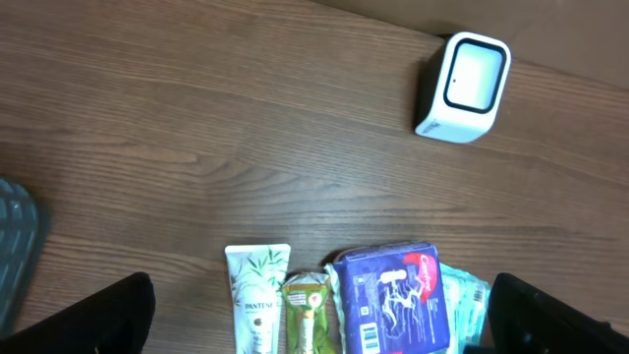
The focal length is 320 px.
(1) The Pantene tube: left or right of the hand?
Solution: Left.
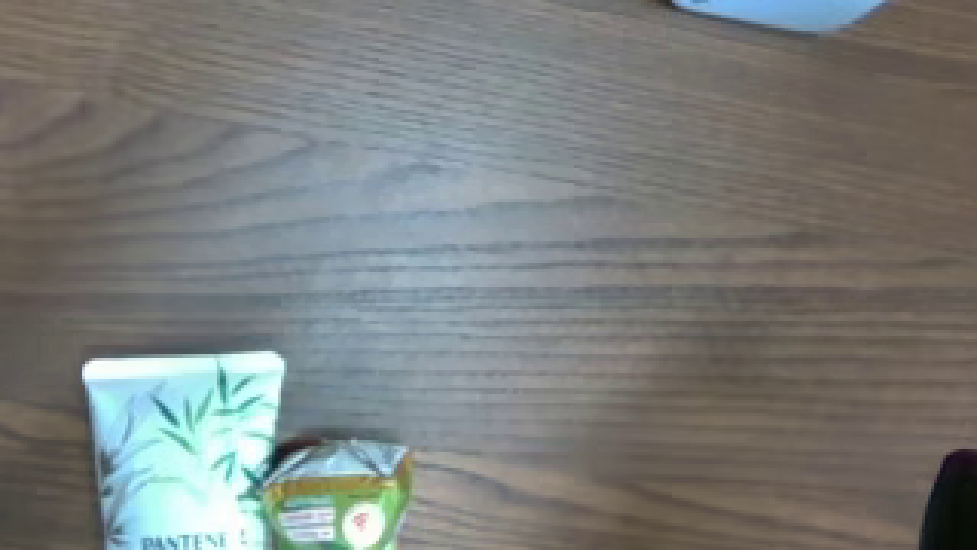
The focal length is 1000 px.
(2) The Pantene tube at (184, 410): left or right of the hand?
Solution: Left.
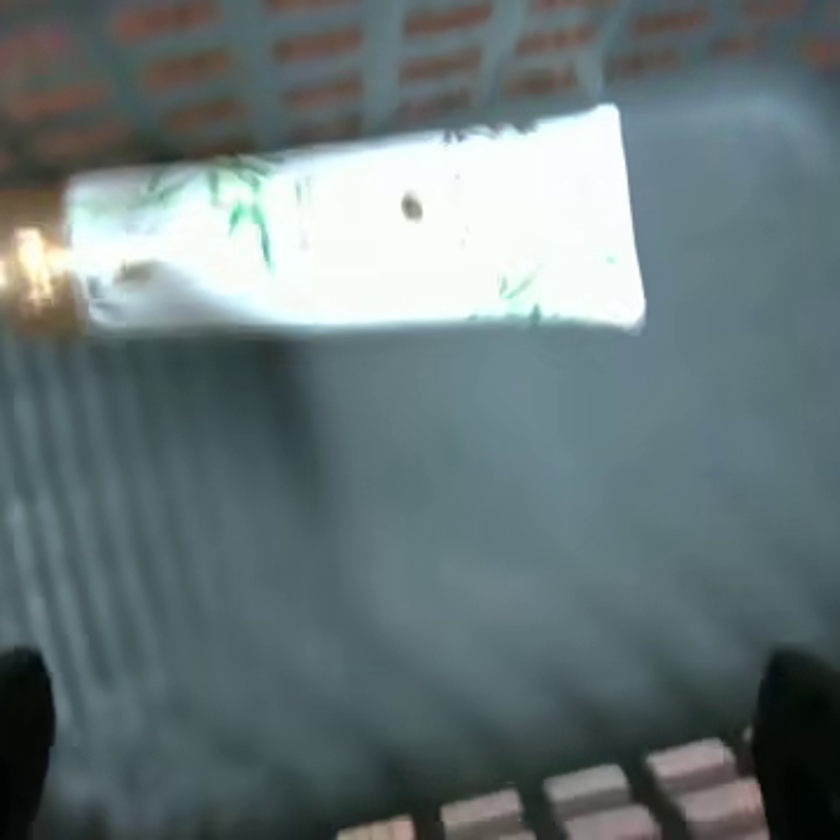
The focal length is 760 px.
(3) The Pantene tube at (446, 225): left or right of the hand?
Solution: Right.
